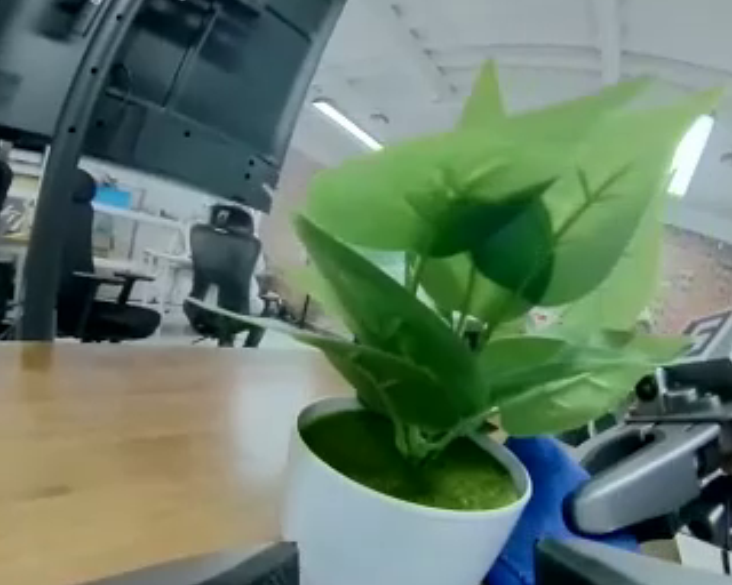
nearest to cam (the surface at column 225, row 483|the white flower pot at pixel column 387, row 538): The white flower pot at pixel column 387, row 538.
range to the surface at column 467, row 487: 11 cm.
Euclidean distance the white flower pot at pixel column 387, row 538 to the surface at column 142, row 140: 73 cm.
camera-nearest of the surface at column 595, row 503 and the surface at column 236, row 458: The surface at column 595, row 503.
